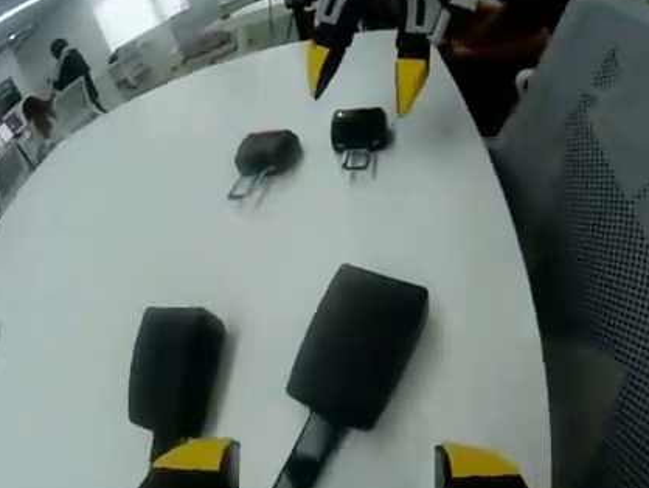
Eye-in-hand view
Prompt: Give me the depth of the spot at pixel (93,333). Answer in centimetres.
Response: 22 cm

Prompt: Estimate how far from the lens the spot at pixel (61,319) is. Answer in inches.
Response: 9 in

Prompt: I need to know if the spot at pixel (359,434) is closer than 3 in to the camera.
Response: no

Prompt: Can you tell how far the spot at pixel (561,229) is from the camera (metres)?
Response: 0.19 m

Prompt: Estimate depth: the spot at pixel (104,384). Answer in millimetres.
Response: 185 mm

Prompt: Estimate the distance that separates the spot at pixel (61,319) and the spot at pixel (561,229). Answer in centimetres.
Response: 43 cm

